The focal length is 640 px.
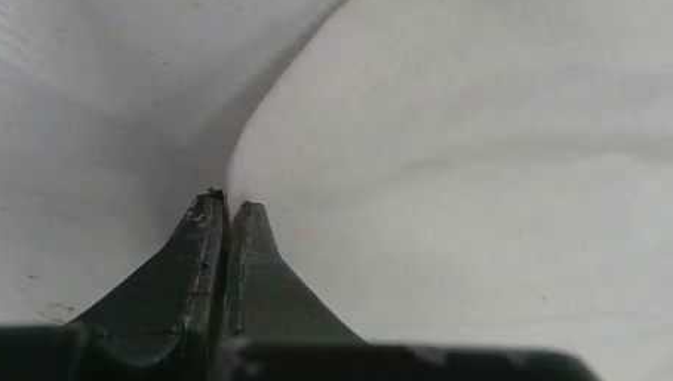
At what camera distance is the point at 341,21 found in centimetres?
15.3

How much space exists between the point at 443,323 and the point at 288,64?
0.10 metres

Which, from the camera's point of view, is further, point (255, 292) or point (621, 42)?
point (621, 42)

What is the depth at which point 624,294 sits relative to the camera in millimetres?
228

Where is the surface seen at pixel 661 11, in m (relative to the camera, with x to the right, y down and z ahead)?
(0.088, -0.049, 0.184)

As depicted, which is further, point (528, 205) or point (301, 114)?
point (528, 205)

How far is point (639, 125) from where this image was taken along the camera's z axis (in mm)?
196

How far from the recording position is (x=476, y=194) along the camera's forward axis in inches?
7.51

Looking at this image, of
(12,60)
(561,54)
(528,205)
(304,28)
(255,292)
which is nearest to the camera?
(255,292)

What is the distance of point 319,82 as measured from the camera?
157mm

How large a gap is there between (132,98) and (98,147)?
1.5 cm

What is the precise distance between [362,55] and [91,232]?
0.265 ft

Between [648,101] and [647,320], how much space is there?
0.08 m

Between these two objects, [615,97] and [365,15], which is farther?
[615,97]

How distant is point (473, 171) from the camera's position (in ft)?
0.61

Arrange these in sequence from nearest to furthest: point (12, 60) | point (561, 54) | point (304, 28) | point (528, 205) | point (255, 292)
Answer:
point (255, 292) < point (12, 60) < point (304, 28) < point (561, 54) < point (528, 205)

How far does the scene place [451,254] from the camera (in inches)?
7.79

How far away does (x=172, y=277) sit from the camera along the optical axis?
0.311ft

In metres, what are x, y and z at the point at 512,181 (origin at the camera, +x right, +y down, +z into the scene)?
(0.050, -0.003, 0.193)

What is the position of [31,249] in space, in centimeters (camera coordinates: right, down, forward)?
(-7.6, 1.5, 15.2)

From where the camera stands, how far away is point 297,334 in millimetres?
78

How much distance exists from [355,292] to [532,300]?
0.06m

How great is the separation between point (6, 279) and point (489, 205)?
0.13 m
